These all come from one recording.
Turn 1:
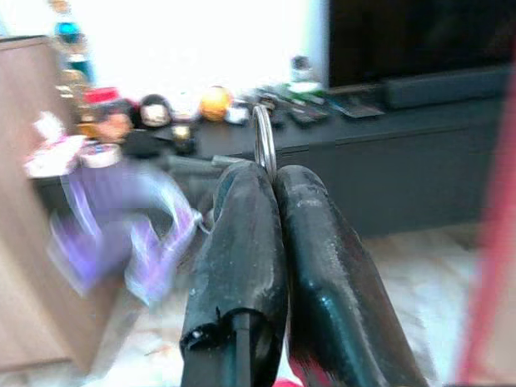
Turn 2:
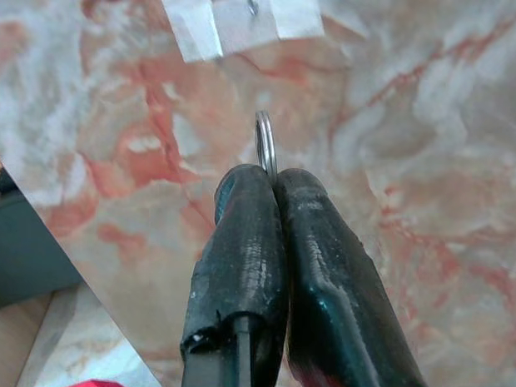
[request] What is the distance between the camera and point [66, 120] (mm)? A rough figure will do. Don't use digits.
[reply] two hundred twenty-eight millimetres
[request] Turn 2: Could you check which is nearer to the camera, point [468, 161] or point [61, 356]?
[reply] point [468, 161]
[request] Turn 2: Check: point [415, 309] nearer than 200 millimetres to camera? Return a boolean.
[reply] false
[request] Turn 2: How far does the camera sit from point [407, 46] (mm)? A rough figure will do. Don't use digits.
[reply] two hundred fifty-four millimetres
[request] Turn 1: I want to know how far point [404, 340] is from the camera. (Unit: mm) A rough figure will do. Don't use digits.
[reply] sixty-two millimetres
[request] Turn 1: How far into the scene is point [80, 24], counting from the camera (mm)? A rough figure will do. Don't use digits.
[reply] one thousand twenty millimetres
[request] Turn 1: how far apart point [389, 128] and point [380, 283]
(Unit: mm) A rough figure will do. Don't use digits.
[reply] eight hundred seventy-seven millimetres
